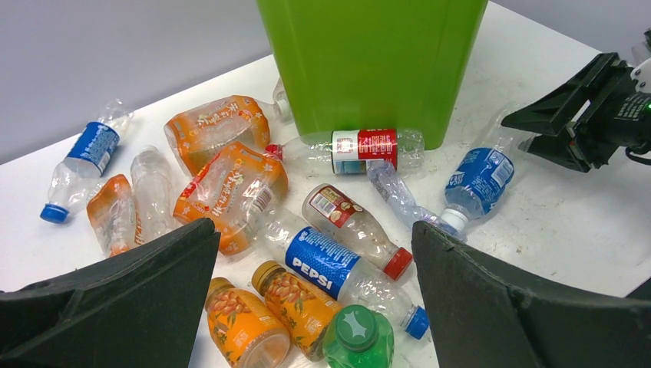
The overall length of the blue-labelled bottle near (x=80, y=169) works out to 23.6 centimeters.
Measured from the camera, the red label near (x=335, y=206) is 41.1 centimeters away.
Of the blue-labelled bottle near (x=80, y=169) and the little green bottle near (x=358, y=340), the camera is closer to the little green bottle.
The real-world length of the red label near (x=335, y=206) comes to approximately 5.4 centimeters.
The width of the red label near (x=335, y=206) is 3.8 centimeters.
